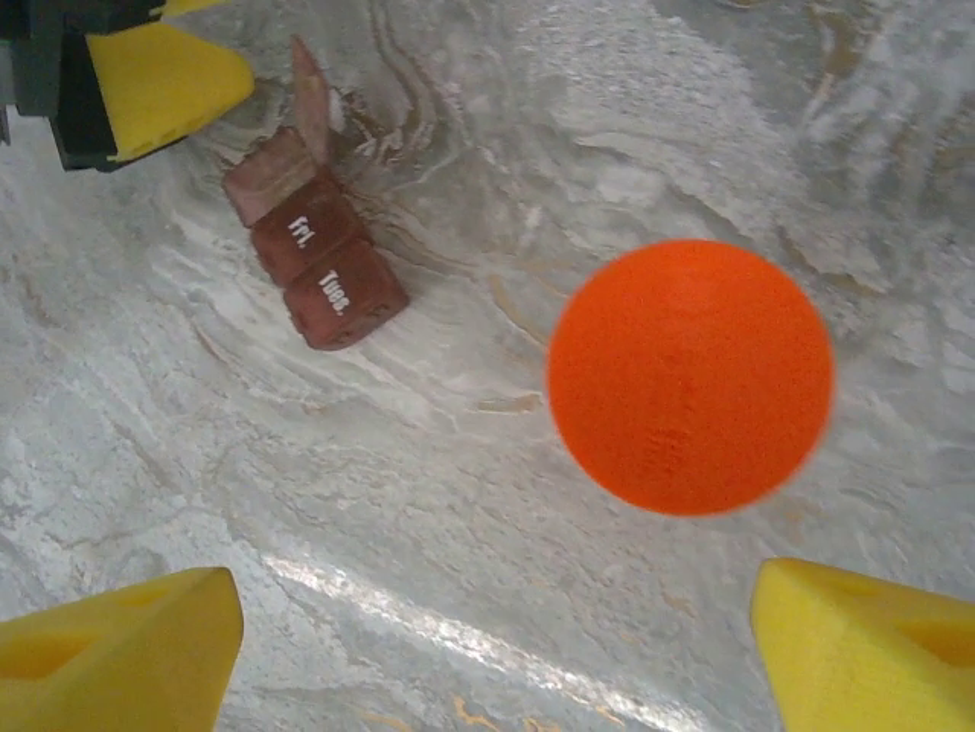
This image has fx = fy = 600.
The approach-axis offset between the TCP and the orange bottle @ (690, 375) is 26 millimeters.
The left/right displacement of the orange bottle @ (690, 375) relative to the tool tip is 35 millimeters right.
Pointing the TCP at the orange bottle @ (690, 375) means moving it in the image up.
